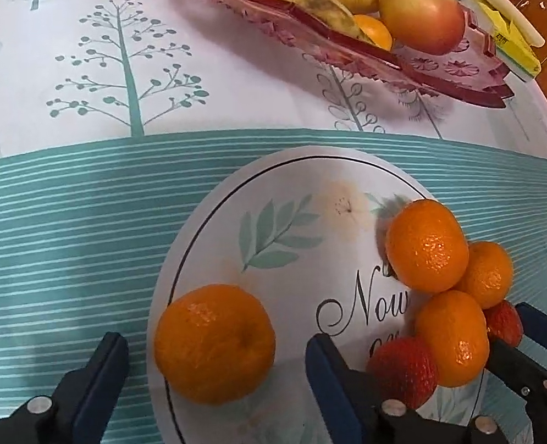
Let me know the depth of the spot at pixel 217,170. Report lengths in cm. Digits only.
15.4
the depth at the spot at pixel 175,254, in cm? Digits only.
13.3
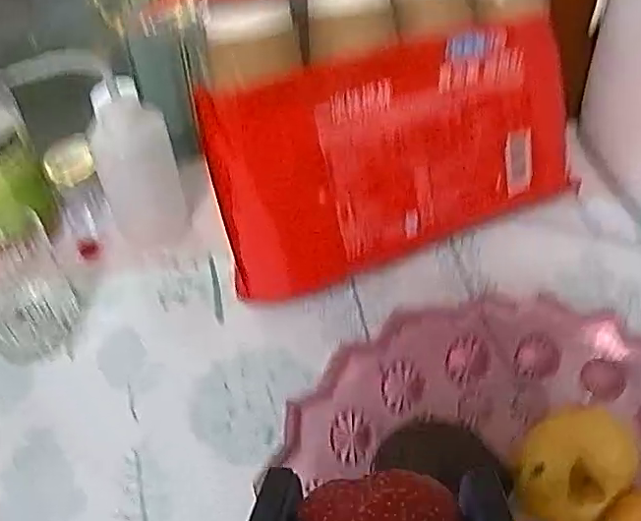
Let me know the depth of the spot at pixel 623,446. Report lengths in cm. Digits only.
27.4
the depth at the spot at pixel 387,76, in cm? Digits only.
37.3
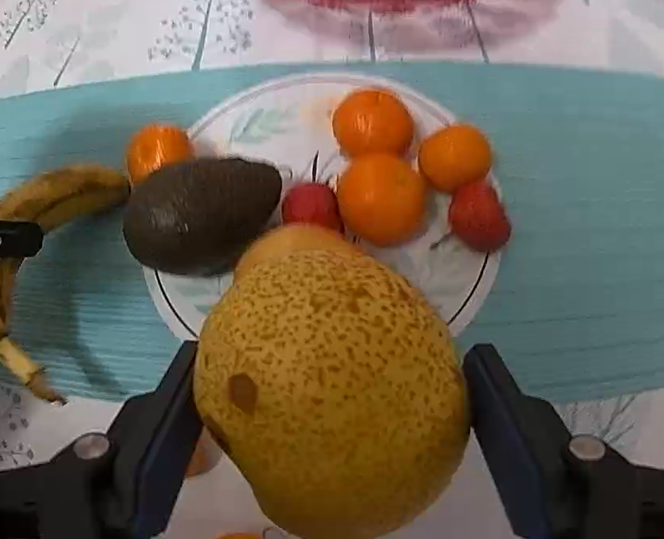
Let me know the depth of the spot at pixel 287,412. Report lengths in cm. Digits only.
8.3
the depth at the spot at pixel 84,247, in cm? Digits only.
26.7
